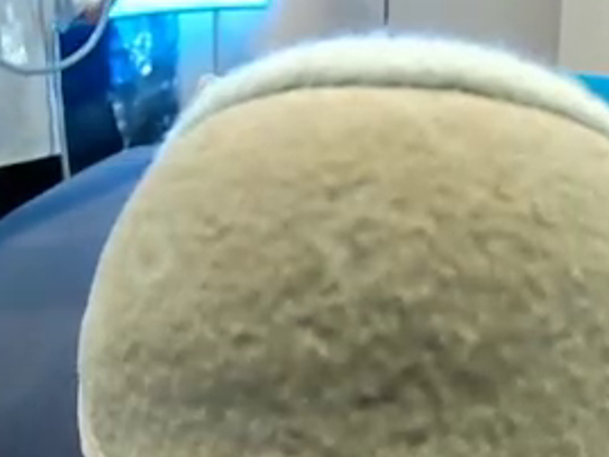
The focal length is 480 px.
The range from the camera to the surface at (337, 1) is 1.812 metres.
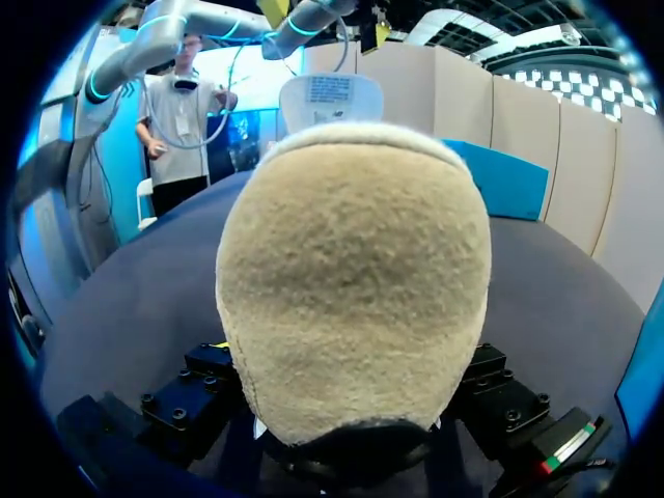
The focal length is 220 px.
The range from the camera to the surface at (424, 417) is 0.051 metres.
